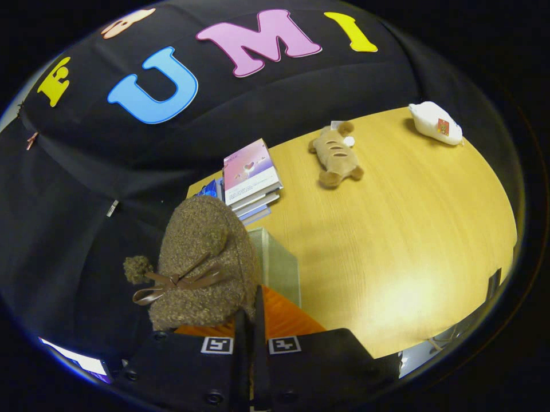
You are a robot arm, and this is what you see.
Determine whether the fuzzy brown slipper at pixel x=201, y=263 is positioned at a distance of less than 56 mm from the camera. No.
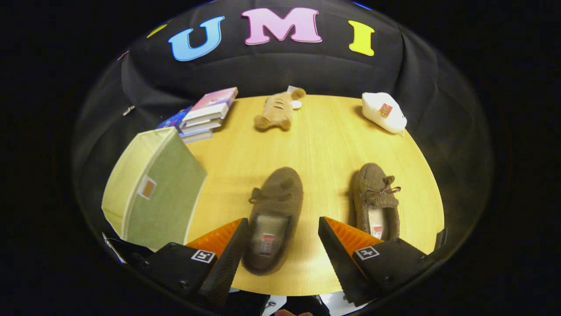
Determine whether the point at x=362, y=87 is positioned at a distance of less than 300 mm from the camera. No.
